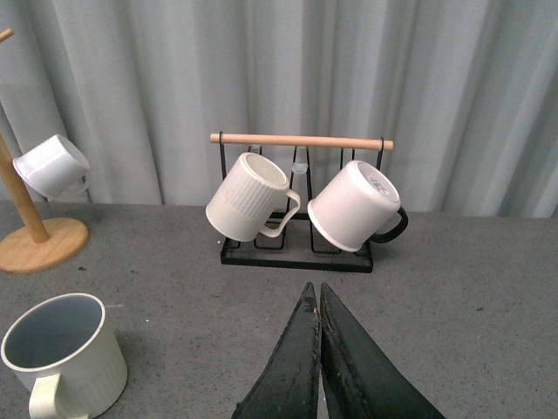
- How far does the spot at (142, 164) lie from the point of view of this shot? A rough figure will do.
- 24 in
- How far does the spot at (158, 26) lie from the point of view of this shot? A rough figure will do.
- 20 in
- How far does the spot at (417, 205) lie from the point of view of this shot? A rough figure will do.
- 26 in
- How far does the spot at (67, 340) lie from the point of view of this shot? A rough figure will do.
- 13 in
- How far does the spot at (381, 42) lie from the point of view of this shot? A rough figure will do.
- 20 in
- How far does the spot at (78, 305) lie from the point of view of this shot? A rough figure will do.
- 13 in
